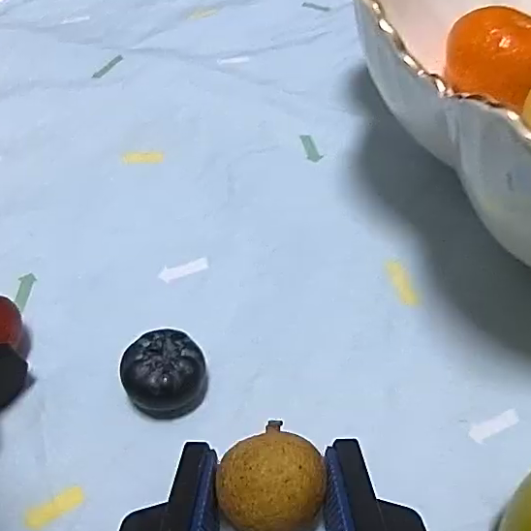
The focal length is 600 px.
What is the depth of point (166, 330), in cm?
14.8
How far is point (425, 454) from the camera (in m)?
0.137
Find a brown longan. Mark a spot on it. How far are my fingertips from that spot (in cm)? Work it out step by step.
Where the fingertips would meet: at (273, 467), depth ≈ 12.9 cm
Brown longan: at (270, 493), depth ≈ 10.5 cm
Ahead = object depth - fingertip depth = 10.5 - 12.9 = -2.4 cm
Right of the fingertips ≈ -0.1 cm
Down from the fingertips ≈ -0.2 cm
Straight-line distance = sqrt(ahead^2 + right^2 + down^2) = sqrt((-2.4)^2 + (-0.1)^2 + (-0.2)^2) = 2.4 cm
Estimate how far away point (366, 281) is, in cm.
17.1
